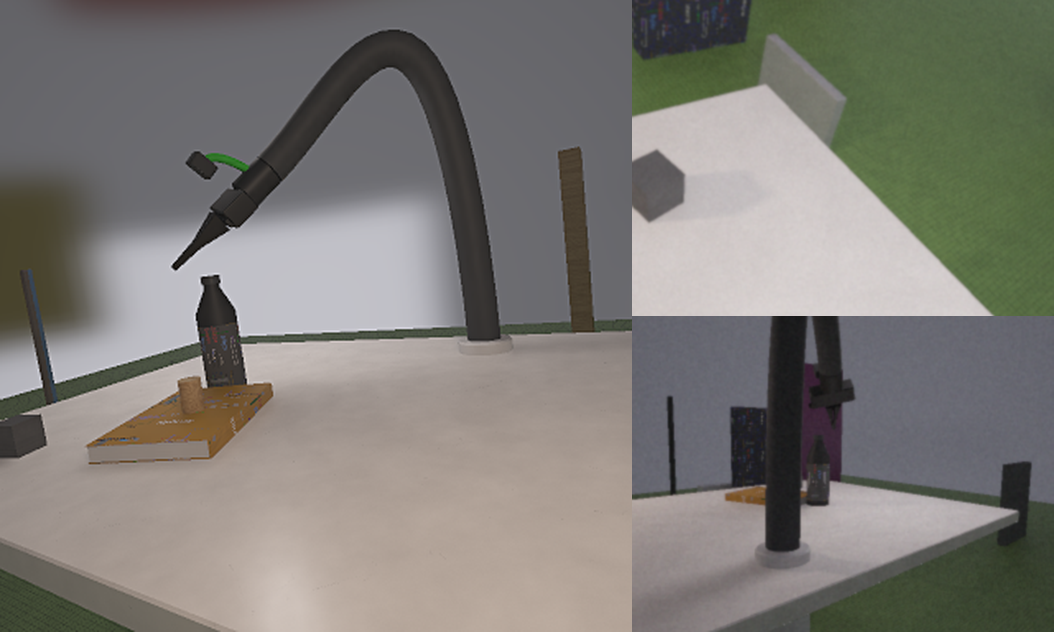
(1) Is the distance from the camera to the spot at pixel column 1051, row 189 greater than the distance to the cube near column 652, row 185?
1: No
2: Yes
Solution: 2
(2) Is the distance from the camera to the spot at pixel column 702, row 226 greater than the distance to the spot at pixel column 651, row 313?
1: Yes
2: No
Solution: 1
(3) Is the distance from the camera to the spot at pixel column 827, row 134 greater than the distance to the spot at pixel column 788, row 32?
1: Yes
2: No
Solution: 2
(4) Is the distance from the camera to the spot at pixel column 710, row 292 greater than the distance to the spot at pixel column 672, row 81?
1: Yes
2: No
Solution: 2
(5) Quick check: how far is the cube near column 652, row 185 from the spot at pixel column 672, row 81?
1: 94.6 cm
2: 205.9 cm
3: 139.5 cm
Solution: 3
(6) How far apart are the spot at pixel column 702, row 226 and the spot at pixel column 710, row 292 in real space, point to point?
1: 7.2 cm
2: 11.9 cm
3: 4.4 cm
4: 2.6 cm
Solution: 1
